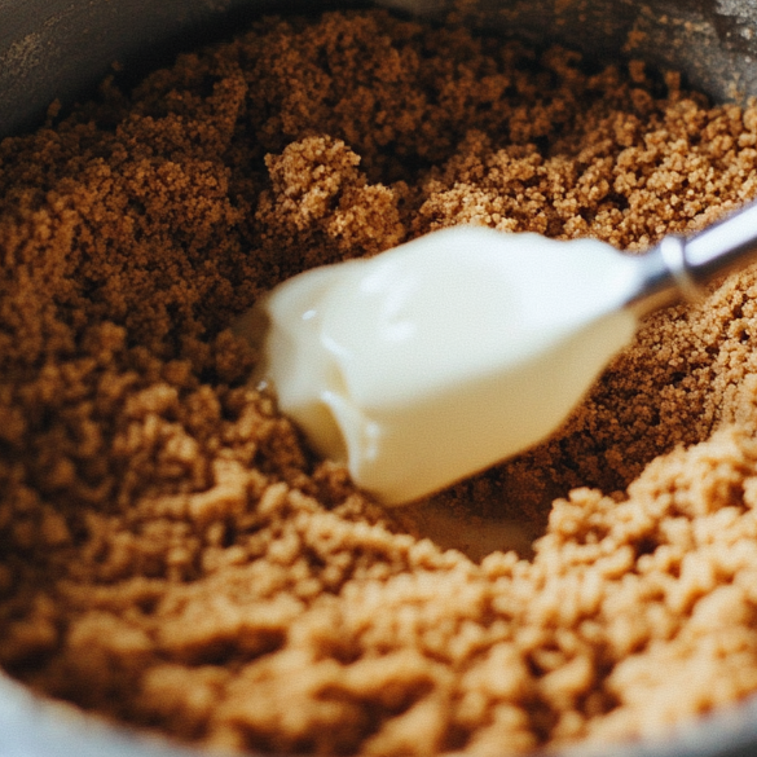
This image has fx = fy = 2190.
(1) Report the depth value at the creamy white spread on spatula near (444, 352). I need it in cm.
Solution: 35.5 cm
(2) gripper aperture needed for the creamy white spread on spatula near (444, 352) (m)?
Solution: 0.040 m
